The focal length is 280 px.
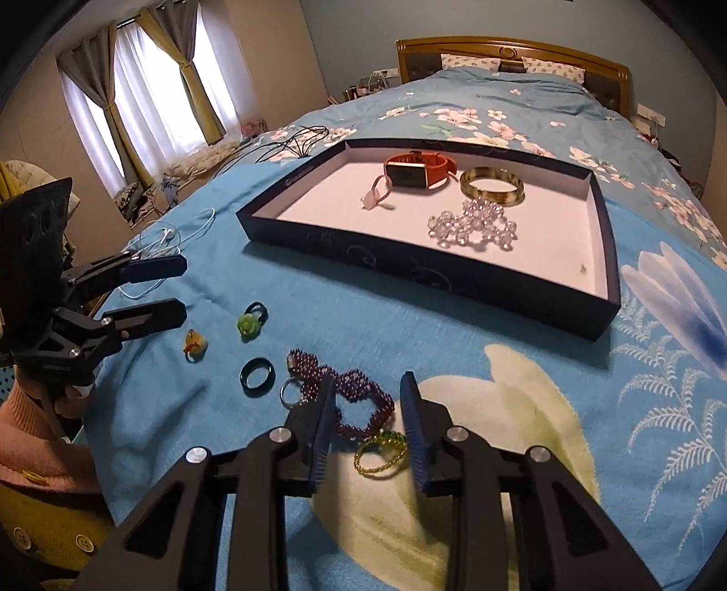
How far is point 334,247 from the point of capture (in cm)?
18.8

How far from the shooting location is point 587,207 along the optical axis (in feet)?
0.606

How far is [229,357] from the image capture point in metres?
0.165

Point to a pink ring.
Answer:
(376, 195)

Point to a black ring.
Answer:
(257, 376)

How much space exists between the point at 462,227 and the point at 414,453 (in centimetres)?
16.8

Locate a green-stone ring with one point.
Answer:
[249,322]

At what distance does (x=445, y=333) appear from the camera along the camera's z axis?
14.4 cm

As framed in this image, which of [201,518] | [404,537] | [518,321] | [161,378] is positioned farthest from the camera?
[161,378]

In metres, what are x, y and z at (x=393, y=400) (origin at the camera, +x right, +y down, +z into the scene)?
(0.013, 0.040, 0.128)

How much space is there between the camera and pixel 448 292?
161 mm

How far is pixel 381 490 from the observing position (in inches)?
4.00

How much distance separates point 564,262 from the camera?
15.5cm

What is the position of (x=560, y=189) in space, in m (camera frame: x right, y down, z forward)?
(0.194, -0.124, 0.206)

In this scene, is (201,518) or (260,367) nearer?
(201,518)

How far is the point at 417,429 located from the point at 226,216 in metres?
0.339

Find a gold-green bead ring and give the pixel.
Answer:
[379, 449]

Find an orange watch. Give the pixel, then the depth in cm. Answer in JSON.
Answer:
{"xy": [418, 170], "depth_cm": 22.8}

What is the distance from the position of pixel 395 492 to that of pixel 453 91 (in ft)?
4.609

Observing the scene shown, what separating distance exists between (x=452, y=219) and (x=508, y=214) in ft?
0.166

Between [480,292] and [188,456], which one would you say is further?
[480,292]

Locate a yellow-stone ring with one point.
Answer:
[196, 343]

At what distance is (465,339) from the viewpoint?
140mm
